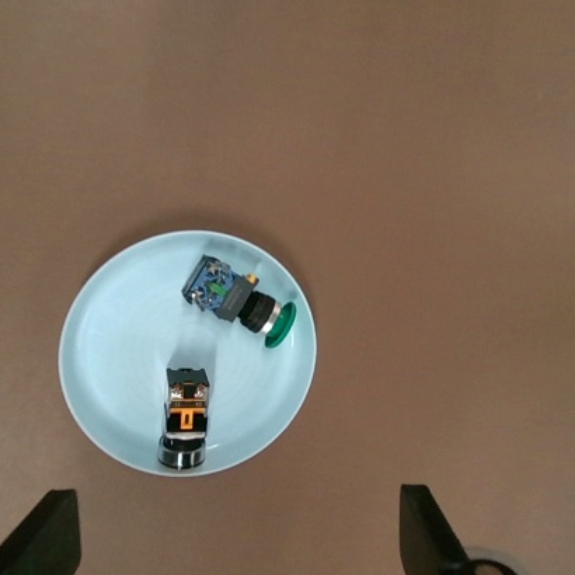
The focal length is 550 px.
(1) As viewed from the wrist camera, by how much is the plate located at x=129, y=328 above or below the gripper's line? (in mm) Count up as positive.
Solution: 16
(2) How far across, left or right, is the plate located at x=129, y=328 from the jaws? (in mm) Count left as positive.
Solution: 96
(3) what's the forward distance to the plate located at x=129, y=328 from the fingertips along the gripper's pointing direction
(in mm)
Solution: 231
